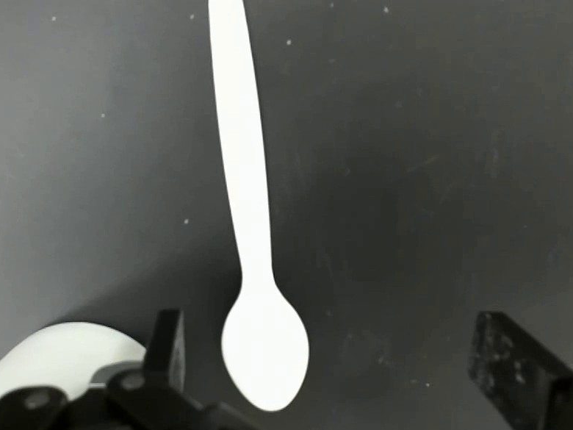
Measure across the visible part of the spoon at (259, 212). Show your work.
Real span ≈ 12.7 cm
Edges: (254, 61), (267, 411)
Span in pixels = sqrt((267 - 254)^2 + (411 - 61)^2) = 350 px
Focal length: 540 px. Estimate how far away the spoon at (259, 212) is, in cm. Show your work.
Depth = focal length * real span / span in pixels = 540 * 12.7 / 350 = 19.6 cm
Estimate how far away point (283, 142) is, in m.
0.17
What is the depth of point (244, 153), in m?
0.18
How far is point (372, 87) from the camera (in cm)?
16.7
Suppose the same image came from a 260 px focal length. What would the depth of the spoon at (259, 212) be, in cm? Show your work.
Depth = focal length * real span / span in pixels = 260 * 12.7 / 350 = 9.4 cm
